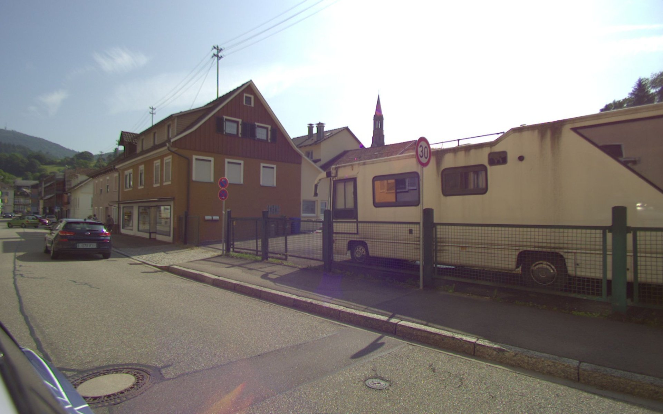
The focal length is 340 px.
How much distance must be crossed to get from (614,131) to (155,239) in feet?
70.8

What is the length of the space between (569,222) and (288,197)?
18.6 metres

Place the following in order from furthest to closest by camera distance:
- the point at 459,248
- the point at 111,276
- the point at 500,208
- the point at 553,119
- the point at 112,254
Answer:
the point at 112,254
the point at 111,276
the point at 459,248
the point at 500,208
the point at 553,119

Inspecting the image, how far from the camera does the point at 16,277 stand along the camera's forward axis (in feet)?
27.2

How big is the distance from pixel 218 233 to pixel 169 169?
172 inches

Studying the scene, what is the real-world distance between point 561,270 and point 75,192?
2304 inches

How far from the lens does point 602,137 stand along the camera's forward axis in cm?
580

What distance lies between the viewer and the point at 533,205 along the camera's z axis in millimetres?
6598

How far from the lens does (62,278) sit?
8391 mm

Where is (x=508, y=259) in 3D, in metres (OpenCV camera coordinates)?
(3.67, 1.05, 6.92)

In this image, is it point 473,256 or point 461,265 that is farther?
point 461,265

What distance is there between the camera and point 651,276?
5.41 m

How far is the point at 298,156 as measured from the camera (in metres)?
24.1

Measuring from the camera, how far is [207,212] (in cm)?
1951

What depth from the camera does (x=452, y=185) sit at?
7.79 meters

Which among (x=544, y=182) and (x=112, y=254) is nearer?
(x=544, y=182)

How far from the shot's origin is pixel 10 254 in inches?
541

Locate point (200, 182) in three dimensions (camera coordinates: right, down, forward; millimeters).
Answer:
(-7073, -1255, 19297)

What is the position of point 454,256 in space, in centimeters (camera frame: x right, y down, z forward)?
(287, 109, 768)

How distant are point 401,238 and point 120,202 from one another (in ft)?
86.6

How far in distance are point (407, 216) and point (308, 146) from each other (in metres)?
32.0

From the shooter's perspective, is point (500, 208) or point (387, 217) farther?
point (387, 217)

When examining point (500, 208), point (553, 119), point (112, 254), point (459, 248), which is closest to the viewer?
point (553, 119)
